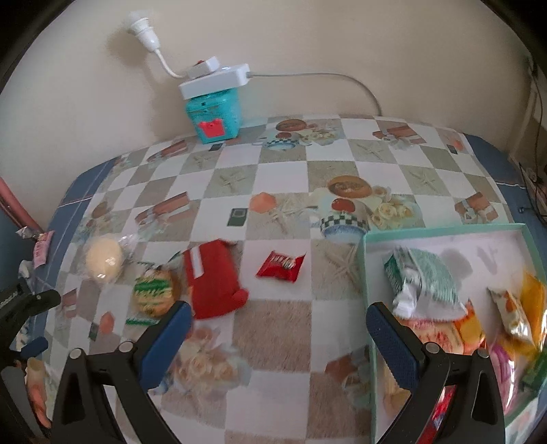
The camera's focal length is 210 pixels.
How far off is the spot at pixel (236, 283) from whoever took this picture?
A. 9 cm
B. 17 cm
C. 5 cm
B.
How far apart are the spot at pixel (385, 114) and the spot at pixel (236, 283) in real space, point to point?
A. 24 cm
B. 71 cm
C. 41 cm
C.
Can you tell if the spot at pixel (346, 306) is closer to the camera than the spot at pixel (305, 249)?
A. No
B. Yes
B.
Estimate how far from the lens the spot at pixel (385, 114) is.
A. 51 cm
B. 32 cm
B.
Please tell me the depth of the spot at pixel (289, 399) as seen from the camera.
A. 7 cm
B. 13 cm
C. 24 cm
B.
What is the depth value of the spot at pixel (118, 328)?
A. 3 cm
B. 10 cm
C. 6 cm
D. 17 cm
D.
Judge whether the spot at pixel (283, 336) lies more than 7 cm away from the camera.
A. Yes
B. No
A.
